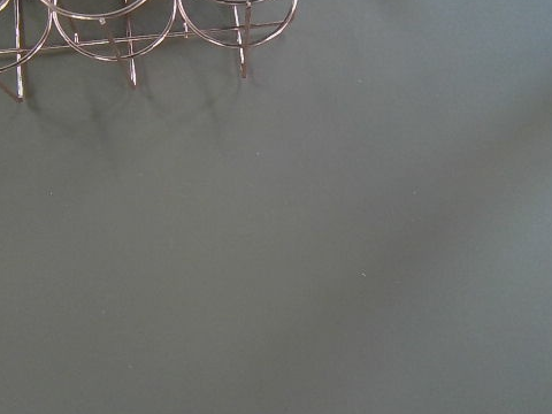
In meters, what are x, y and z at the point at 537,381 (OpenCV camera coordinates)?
(0.199, 0.132, 0.418)

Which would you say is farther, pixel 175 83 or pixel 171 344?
pixel 175 83

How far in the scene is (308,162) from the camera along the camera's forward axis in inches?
16.83

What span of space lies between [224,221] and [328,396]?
15.1 cm

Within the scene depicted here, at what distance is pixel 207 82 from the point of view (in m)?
0.43

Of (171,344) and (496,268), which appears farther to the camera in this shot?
(496,268)

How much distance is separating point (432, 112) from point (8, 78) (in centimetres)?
34.4

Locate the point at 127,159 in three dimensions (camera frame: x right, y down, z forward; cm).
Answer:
(-11.7, -3.7, 41.5)

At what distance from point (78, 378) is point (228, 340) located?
111mm

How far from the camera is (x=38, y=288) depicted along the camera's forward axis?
1.294 feet

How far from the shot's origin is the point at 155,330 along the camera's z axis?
39.8 cm

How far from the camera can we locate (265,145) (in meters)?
0.43

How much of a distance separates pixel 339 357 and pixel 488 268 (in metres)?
0.14

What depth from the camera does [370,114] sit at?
17.25 inches

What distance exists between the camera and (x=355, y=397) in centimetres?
40.4

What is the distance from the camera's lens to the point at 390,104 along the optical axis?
1.447 ft

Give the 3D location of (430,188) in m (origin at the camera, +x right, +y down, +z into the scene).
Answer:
(0.124, -0.015, 0.434)

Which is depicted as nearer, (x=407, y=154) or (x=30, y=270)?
(x=30, y=270)

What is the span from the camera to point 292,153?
427 mm

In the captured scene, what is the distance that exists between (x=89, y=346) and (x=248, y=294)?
0.12 m

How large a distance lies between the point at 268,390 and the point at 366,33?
0.972 ft
